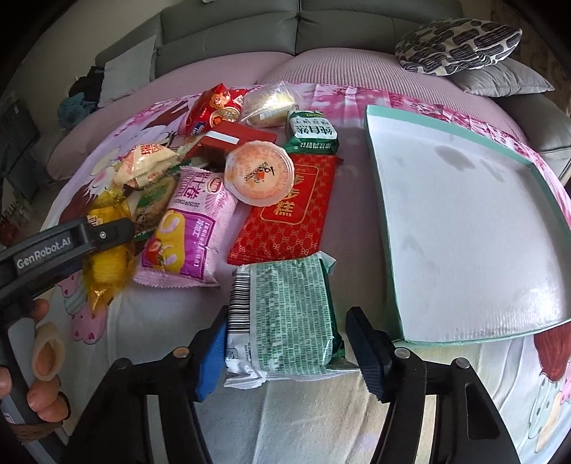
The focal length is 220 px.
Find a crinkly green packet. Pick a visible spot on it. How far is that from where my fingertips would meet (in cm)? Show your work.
Where the fingertips would meet: at (291, 312), depth ≈ 12.9 cm
Crinkly green packet: at (282, 326), depth ≈ 9.4 cm
Ahead = object depth − fingertip depth = 9.4 − 12.9 = -3.5 cm
Right of the fingertips ≈ -0.4 cm
Down from the fingertips ≈ -0.3 cm
Total distance = √(ahead² + right² + down²) = √((-3.5)² + (-0.4)² + (-0.3)²) = 3.5 cm
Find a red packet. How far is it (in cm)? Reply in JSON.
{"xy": [286, 229], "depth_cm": 14.2}
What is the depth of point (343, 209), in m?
0.155
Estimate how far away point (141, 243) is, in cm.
15.6
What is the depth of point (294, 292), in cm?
10.3
